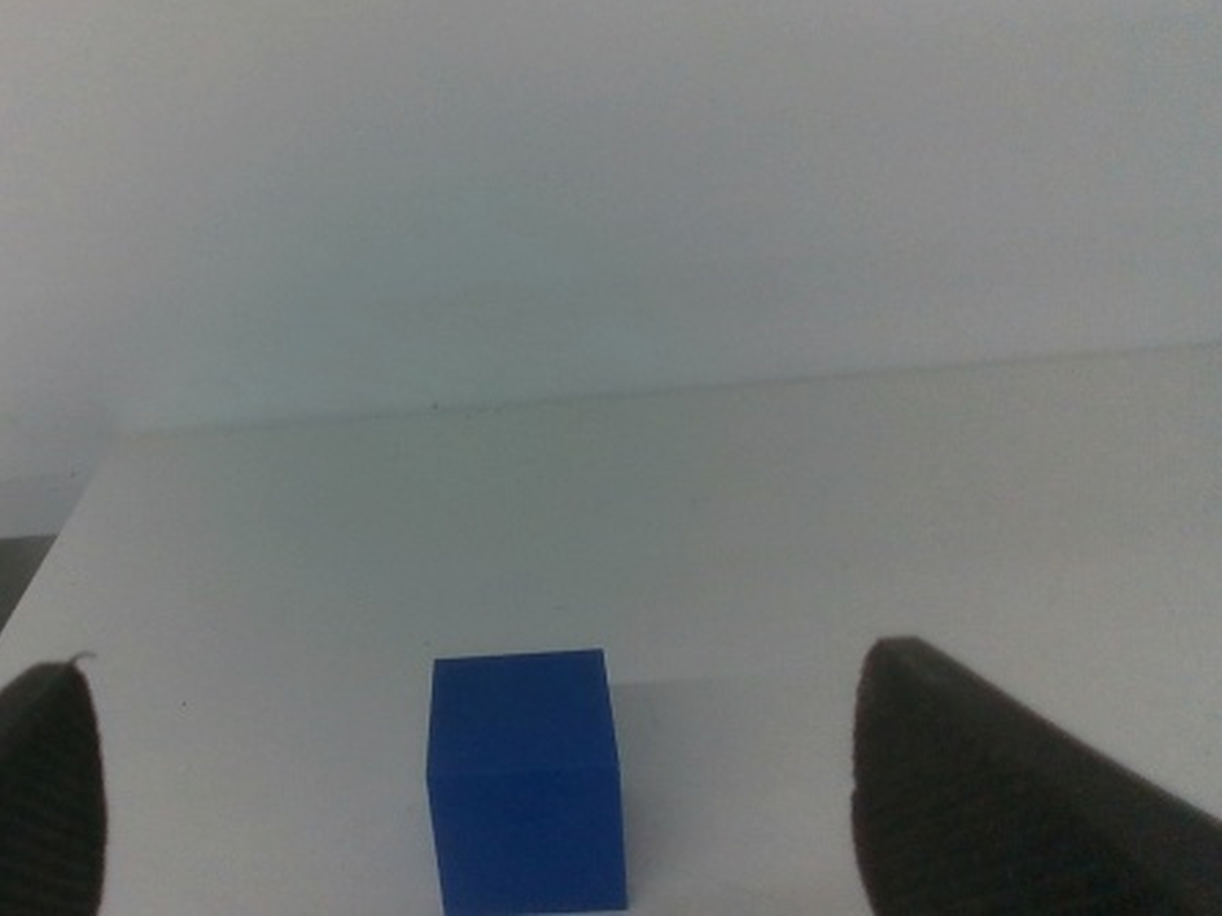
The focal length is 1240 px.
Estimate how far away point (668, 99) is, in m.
0.562
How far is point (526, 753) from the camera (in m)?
0.313
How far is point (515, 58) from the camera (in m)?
0.556
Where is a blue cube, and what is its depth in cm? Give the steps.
Position in the image: (520, 750)
Opposite edges: (430, 791), (619, 778)
Size in pixels = √((619 - 430)² + (791 - 778)²) = 189 px
Real size ≈ 4.7 cm
Depth = focal length × real size / size in pixels = 1240 × 4.7 / 189 = 30.8 cm
